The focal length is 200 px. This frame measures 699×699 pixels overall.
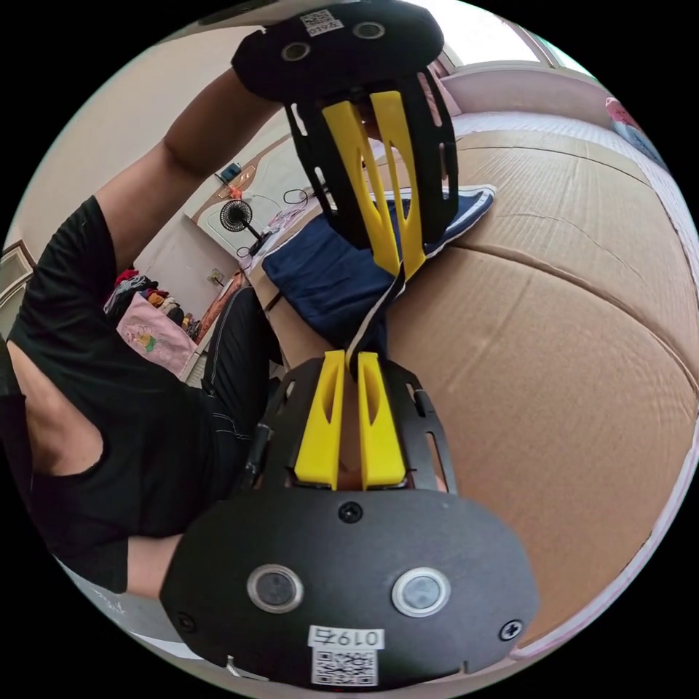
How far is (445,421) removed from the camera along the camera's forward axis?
24.8 centimetres
